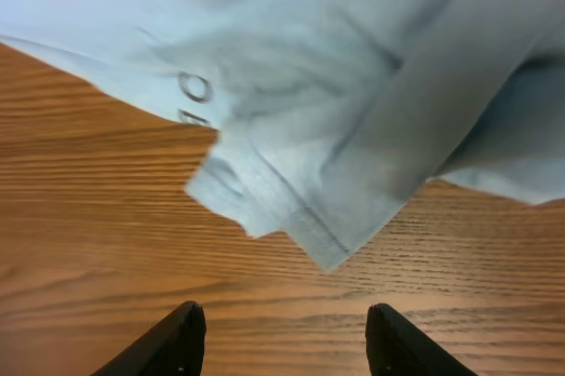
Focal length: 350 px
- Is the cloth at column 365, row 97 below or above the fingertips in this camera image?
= above
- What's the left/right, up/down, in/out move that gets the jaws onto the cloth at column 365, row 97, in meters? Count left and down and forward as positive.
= [-0.034, -0.046, 0.079]
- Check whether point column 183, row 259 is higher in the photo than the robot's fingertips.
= yes
